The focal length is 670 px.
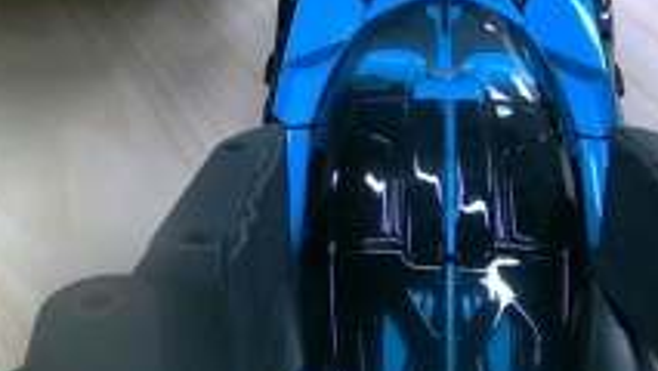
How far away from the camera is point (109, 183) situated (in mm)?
144

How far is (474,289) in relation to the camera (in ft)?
0.266

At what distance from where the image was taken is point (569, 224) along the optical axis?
87 mm

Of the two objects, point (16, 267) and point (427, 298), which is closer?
point (427, 298)

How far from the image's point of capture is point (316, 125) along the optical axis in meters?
0.104

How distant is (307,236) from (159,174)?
6.0cm

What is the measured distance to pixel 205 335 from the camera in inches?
2.79

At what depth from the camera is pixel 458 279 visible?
0.267 ft

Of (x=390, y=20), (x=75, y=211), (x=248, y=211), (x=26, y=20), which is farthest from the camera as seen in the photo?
(x=26, y=20)

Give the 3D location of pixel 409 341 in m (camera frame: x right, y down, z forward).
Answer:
(0.010, 0.018, 0.080)

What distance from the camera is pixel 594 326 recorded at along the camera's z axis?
8.3 centimetres

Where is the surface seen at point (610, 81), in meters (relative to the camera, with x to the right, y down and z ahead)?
(0.045, -0.017, 0.103)

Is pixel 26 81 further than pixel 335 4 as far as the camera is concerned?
Yes

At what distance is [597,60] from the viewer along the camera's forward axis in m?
0.105

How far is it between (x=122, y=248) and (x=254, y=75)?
1.87 inches

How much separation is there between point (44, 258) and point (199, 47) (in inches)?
2.25

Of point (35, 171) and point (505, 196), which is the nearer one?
point (505, 196)

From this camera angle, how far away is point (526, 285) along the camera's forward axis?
0.267 ft

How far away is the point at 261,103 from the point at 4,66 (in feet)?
0.204

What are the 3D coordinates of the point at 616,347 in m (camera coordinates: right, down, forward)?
(0.036, 0.020, 0.082)

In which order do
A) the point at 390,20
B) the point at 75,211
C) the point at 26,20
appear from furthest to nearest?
the point at 26,20, the point at 75,211, the point at 390,20

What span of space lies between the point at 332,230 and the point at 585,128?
0.140ft

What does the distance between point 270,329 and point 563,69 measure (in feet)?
0.205
